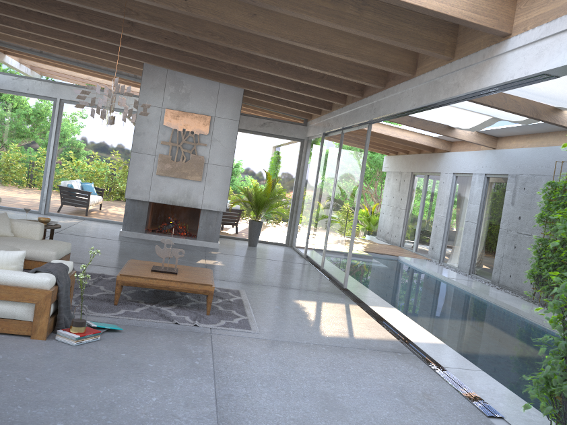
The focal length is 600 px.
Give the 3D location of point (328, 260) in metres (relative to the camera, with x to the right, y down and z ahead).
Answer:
(0.84, 0.89, 11.17)

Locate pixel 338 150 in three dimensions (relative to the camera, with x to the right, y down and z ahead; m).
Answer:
(1.07, -1.21, 11.61)

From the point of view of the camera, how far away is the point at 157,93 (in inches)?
475

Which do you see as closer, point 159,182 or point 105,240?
point 105,240

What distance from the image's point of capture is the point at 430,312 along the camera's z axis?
30.1ft

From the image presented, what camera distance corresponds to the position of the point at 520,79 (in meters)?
4.89

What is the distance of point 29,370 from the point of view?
14.2 ft

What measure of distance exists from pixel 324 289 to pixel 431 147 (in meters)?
8.55

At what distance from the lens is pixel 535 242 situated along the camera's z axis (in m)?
11.2

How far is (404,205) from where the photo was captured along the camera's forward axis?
1943cm

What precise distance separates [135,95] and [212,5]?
760 centimetres

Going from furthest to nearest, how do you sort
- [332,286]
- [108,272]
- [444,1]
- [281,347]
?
1. [332,286]
2. [108,272]
3. [281,347]
4. [444,1]

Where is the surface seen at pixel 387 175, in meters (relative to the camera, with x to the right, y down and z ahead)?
(3.79, -1.35, 21.61)

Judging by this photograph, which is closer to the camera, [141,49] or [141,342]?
[141,342]

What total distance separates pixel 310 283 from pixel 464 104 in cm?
414

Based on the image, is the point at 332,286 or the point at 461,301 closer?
the point at 332,286

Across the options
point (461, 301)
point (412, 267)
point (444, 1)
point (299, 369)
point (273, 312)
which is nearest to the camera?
point (444, 1)

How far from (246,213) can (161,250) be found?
20.7 ft

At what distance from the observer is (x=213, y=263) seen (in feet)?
34.4

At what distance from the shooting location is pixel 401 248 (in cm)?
1872

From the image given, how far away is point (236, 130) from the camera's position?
40.5 feet

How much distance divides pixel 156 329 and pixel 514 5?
14.4ft

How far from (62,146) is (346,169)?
7.03 metres
